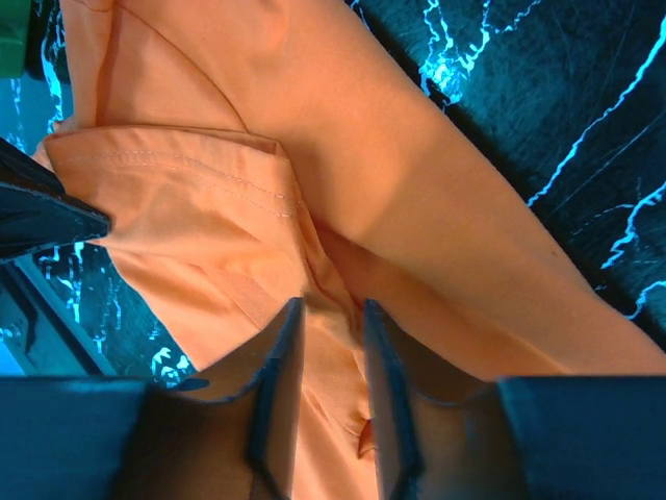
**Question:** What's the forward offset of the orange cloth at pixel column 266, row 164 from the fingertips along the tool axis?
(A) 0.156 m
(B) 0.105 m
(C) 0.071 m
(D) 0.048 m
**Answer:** D

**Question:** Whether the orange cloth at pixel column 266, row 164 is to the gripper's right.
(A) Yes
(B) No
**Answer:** B

